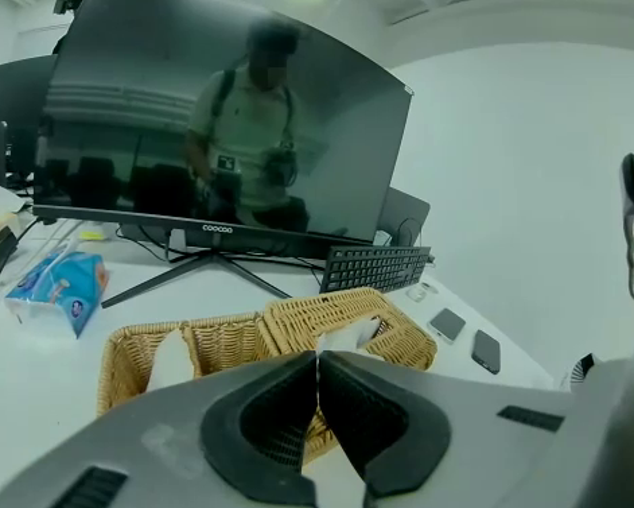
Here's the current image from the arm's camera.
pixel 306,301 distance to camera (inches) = 8.7
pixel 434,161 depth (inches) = 33.2
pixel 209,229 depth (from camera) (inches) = 10.9
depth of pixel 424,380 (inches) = 2.6
